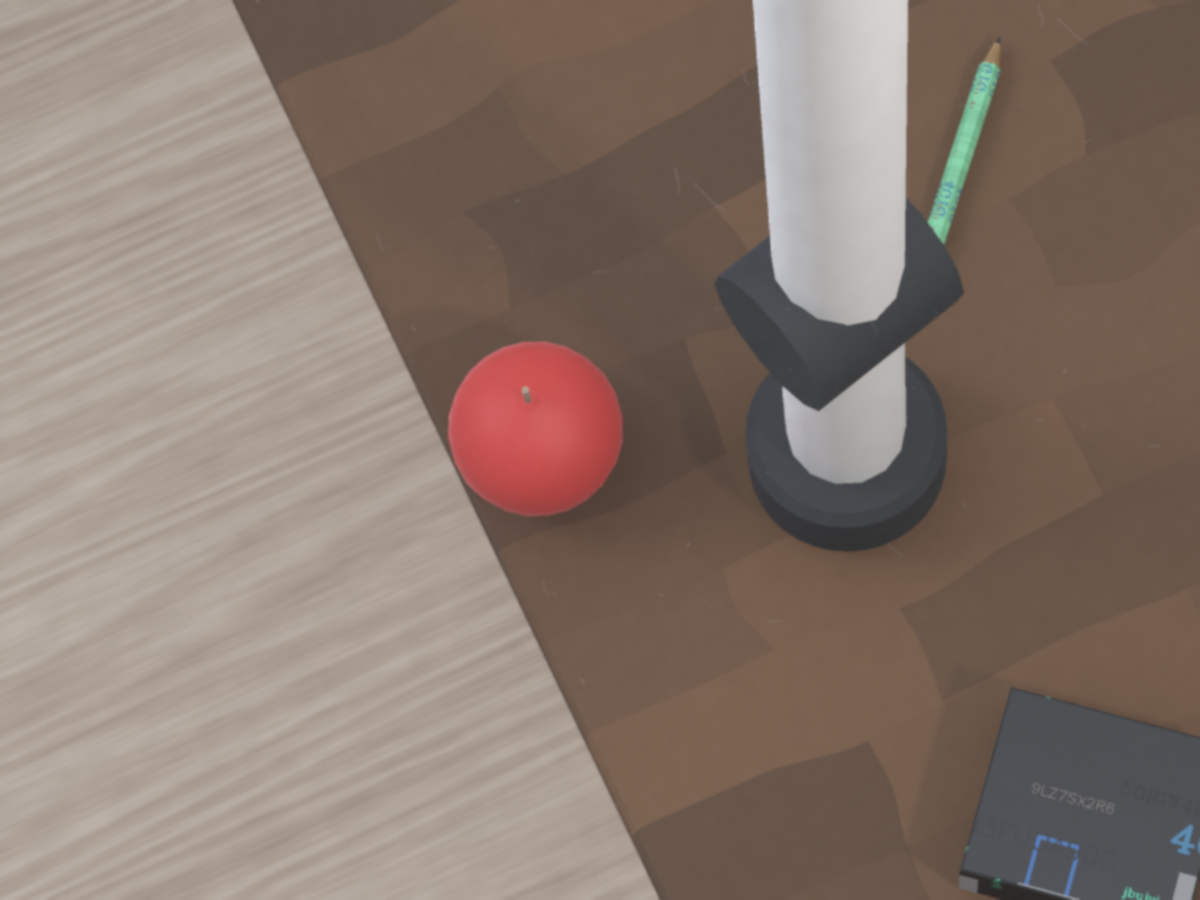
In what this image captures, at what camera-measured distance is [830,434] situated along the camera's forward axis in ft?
4.343

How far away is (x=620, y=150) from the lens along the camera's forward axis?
4.792 feet

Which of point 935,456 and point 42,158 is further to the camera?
point 42,158

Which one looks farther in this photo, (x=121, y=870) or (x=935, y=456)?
(x=121, y=870)

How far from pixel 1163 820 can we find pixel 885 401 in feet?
0.577

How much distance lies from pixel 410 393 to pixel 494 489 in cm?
77.9

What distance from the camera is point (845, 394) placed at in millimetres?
1287

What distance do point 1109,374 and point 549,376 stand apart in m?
0.211

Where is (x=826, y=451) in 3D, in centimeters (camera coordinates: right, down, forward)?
(7.9, 0.1, 134.2)

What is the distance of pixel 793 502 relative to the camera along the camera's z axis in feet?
4.495

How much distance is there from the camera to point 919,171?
144.8 centimetres

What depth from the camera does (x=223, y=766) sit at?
2083 mm

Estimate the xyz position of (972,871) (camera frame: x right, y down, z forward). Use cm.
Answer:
(12.9, 14.6, 132.5)

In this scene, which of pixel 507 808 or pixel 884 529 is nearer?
pixel 884 529

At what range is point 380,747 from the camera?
6.823 ft

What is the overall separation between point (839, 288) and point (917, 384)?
188 mm

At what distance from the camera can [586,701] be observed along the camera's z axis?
1.386 m
